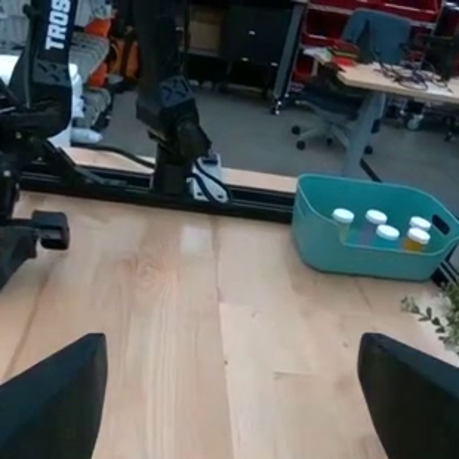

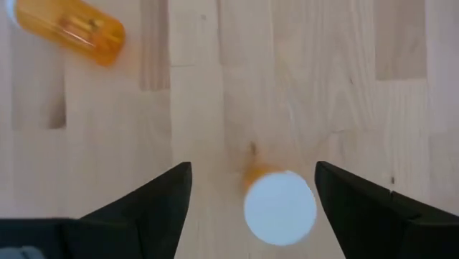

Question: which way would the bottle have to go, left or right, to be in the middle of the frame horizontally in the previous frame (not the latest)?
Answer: left

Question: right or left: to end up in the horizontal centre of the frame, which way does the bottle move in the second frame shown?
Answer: right

